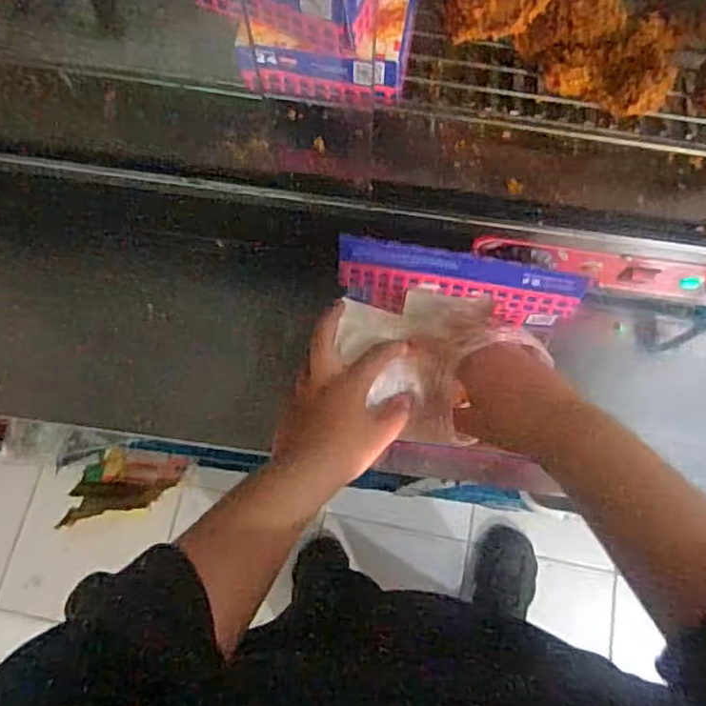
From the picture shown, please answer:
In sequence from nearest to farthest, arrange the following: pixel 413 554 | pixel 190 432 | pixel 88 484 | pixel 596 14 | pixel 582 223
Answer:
1. pixel 596 14
2. pixel 582 223
3. pixel 190 432
4. pixel 88 484
5. pixel 413 554

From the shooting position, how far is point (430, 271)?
459 mm

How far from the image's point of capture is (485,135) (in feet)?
1.63

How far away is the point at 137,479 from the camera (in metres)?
1.13

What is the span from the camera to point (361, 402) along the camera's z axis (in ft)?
1.69

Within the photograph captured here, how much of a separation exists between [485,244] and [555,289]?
84 mm

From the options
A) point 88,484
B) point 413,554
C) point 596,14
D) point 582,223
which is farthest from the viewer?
point 413,554

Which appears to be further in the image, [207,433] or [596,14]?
[207,433]

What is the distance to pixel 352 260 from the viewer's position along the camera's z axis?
1.528 feet

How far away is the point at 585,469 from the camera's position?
441mm

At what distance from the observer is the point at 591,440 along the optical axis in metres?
0.44

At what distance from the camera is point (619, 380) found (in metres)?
0.69

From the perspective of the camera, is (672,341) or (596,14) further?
(672,341)

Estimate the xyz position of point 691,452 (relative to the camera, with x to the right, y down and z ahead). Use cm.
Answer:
(32.4, 9.1, 62.6)

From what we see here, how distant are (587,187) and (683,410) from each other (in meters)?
0.27

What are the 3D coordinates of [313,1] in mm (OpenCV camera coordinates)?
(-23, -214, 378)

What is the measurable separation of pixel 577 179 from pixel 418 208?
12.6 cm

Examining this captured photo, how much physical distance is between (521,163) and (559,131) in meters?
0.04

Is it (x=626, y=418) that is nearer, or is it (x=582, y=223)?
(x=582, y=223)

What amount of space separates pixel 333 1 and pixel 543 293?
241 mm

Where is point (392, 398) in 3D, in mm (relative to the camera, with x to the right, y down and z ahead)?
(33, 34, 531)

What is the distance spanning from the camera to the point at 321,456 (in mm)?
500

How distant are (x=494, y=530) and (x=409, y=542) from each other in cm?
17.5
